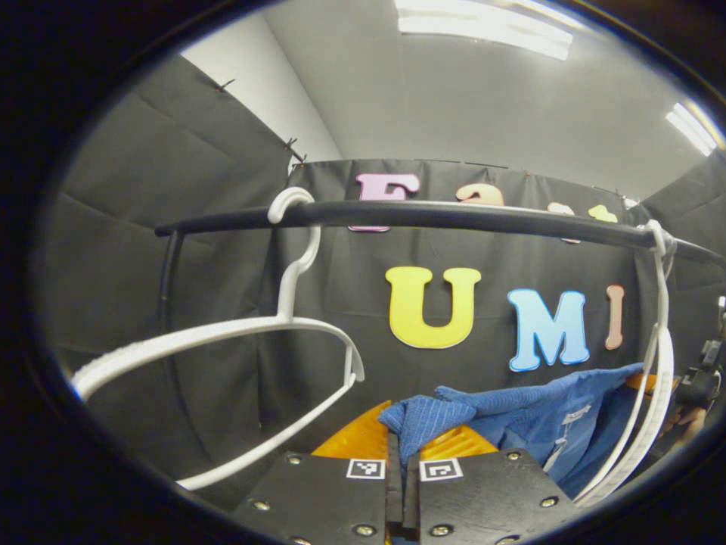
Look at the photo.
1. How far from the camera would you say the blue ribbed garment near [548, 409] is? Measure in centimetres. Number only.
10.4
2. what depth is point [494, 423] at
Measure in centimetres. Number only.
10.6
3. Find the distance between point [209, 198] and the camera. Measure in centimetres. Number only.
72.5
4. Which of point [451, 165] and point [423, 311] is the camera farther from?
point [451, 165]
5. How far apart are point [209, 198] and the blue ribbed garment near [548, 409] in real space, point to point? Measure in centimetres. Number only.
102.6
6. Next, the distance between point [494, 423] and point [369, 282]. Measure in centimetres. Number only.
74.9
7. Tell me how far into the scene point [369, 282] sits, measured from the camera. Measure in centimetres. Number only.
84.9
